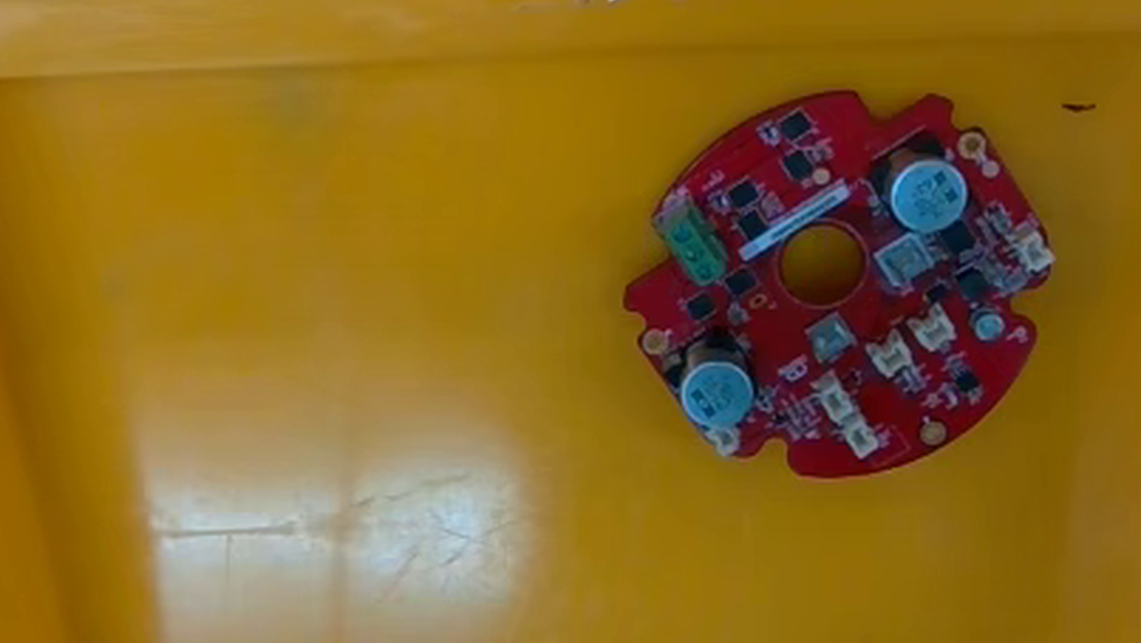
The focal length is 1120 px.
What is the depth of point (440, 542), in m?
0.287
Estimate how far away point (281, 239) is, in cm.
25.6
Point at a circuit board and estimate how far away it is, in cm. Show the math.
Position in the image: (930, 324)
Edges: (741, 126), (941, 446)
Size in pixels = √((941 - 741)² + (446 - 126)²) = 377 px
Actual size ≈ 9.0 cm
Distance from the camera = focal length · actual size / size in pixels = 1120 · 9.0 / 377 = 26.7 cm
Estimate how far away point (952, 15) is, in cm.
17.7
